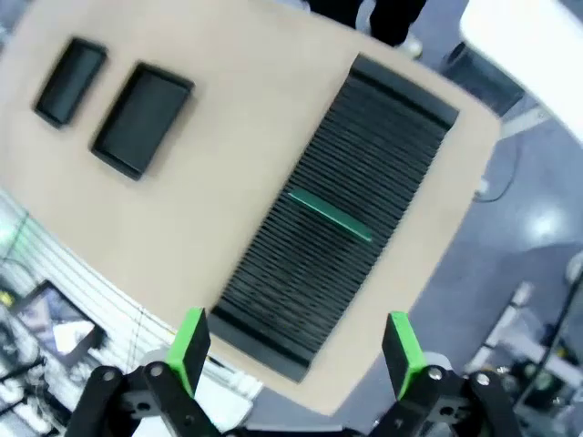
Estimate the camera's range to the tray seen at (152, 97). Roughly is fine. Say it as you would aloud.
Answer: fifty-one centimetres
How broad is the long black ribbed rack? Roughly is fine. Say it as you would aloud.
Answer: seventeen centimetres
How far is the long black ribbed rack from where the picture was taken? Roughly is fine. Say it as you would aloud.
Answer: forty-eight centimetres
